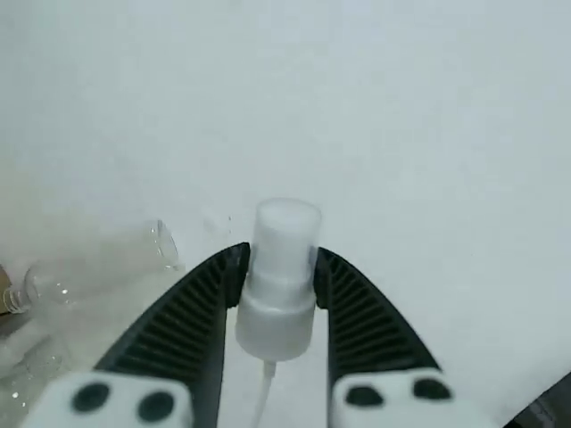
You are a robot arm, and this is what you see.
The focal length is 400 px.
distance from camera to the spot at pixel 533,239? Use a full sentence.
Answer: The distance between the lens and the spot at pixel 533,239 is 302 millimeters.
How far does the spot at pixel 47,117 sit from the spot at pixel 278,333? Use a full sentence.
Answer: The spot at pixel 47,117 lies at a distance from the spot at pixel 278,333 of about 272 millimeters.
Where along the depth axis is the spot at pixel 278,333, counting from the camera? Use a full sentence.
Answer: The distance between the lens and the spot at pixel 278,333 is 131 millimeters.
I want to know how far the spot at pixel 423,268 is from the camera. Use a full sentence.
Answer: The z-distance from the camera to the spot at pixel 423,268 is 301 millimeters.
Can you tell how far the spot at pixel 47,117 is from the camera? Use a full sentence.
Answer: From where the picture was taken, the spot at pixel 47,117 is about 302 millimeters away.
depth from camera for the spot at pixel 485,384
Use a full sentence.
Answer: The spot at pixel 485,384 lies at roughly 295 millimeters from the camera.
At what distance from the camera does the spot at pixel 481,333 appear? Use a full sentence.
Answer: The distance between the lens and the spot at pixel 481,333 is 298 millimeters.
